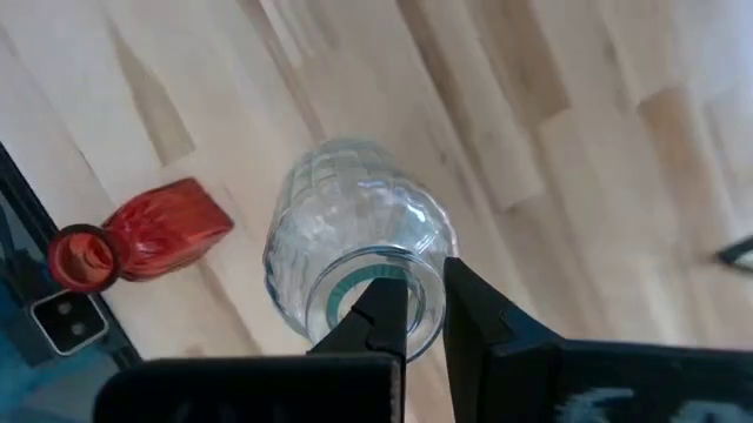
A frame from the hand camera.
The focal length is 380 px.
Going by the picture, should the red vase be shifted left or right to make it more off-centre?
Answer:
left
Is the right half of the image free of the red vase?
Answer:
yes
